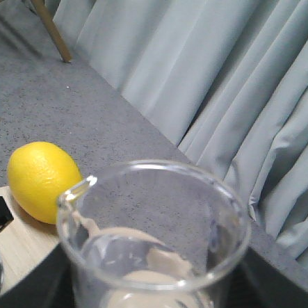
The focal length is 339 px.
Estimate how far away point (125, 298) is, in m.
0.092
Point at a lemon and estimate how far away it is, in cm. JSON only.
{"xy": [45, 179], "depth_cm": 30.4}
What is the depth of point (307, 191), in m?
0.531
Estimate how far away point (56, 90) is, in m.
0.622
